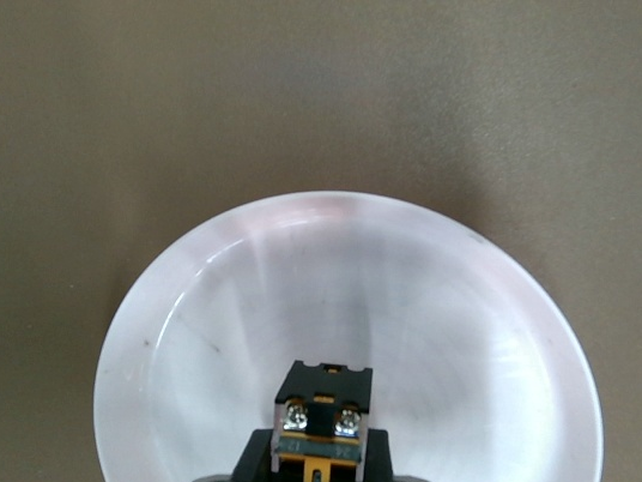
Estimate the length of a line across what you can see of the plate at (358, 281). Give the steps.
Actual size ≈ 17.4 cm
Edge pixels: (108, 333), (595, 385)
Apparent size = √((595 - 108)² + (385 - 333)²) = 490 px
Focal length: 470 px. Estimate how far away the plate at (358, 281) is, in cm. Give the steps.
Depth = focal length × actual size / apparent size = 470 × 17.4 / 490 = 16.7 cm
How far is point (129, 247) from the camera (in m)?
0.18
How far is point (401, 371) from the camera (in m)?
0.17
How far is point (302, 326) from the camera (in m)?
0.17
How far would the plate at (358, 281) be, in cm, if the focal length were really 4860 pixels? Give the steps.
Depth = focal length × actual size / apparent size = 4860 × 17.4 / 490 = 172.6 cm
